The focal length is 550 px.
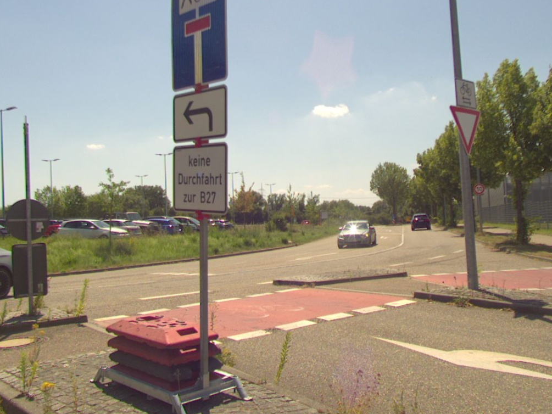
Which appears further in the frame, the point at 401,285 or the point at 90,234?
the point at 90,234

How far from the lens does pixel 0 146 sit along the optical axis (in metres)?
42.8

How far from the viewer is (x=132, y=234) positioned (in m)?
26.3

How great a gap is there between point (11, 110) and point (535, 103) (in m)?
37.6

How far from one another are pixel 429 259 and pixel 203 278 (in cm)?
772

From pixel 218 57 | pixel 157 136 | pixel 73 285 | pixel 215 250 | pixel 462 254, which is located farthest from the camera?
pixel 215 250

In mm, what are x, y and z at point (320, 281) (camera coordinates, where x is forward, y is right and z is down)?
(10854, 879, 1438)

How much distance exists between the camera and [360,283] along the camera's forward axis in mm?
10863

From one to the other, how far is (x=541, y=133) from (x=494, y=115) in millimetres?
2032

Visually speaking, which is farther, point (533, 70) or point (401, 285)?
point (533, 70)

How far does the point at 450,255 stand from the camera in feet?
64.1

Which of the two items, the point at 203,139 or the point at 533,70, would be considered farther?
the point at 533,70

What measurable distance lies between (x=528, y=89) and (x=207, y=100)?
22.1 m

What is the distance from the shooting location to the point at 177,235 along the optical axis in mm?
35245

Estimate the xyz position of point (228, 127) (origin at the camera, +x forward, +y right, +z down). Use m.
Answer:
(3.40, -0.30, -0.48)

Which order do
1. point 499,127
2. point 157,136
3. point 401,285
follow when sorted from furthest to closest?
point 499,127 → point 401,285 → point 157,136

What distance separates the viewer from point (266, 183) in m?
3.32

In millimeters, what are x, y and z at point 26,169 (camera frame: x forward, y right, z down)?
(7903, -3596, -532)

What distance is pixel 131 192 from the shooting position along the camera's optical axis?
25883mm

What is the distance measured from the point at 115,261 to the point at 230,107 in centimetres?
2120

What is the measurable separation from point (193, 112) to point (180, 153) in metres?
0.31

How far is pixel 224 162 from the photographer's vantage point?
3331 mm

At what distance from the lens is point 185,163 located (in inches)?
143
